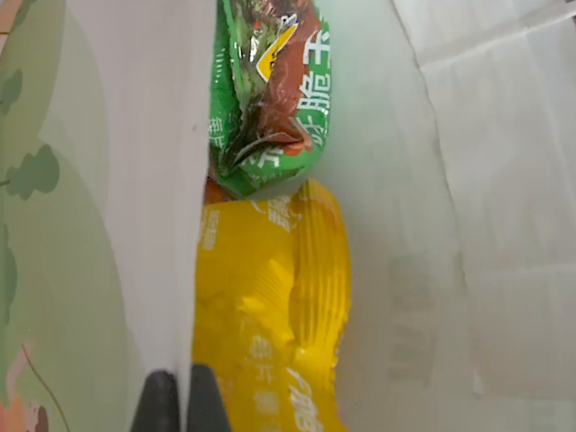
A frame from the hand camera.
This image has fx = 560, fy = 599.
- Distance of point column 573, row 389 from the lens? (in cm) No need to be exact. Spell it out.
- Twenty-two centimetres.
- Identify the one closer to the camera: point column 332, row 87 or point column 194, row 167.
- Point column 194, row 167.
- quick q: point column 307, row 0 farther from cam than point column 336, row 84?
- No.
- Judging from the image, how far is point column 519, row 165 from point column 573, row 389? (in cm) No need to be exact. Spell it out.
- Seven centimetres.
